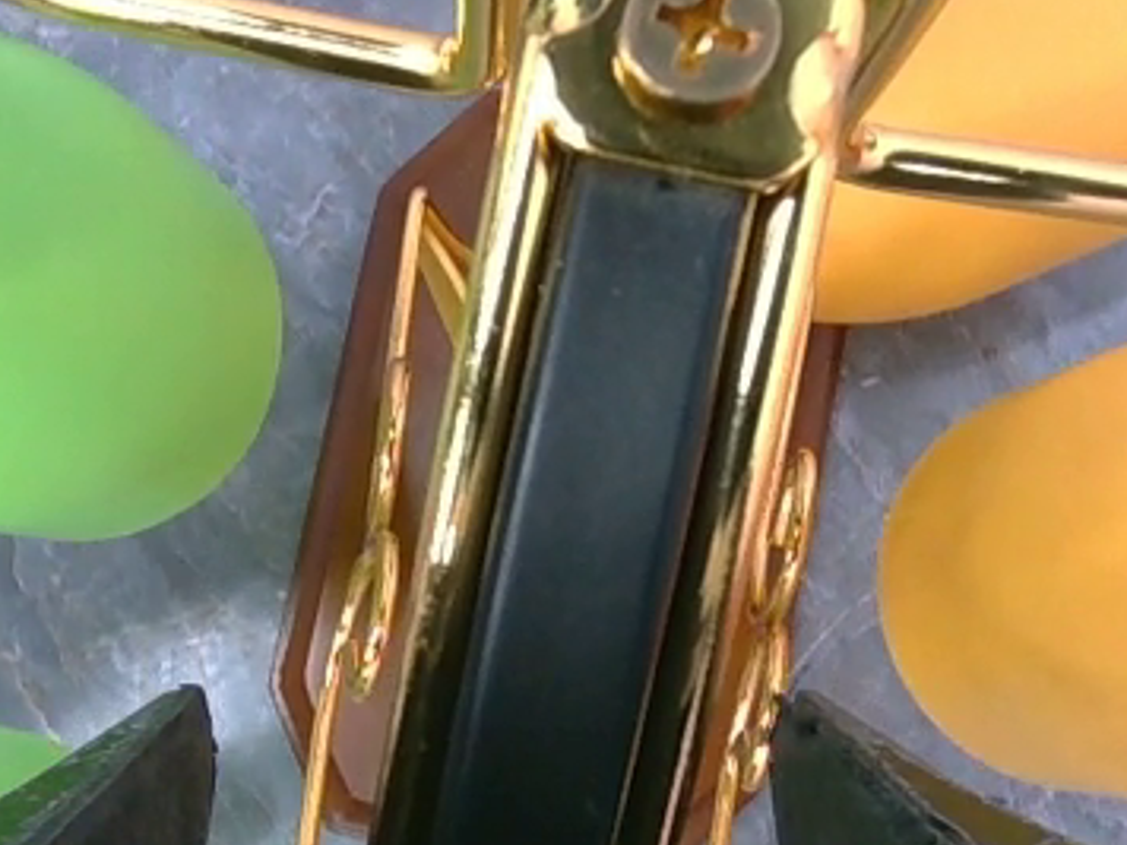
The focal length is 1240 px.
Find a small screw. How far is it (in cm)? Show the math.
Location: (698, 42)
Edges: (628, 10), (777, 52)
Apparent span = √((777 − 628)² + (52 − 10)²) = 155 px
Real span ≈ 1.3 cm
Depth = focal length × real span / apparent span = 1240 × 1.3 / 155 = 10.4 cm
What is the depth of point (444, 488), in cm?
11.0
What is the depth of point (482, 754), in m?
0.110
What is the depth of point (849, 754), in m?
0.120
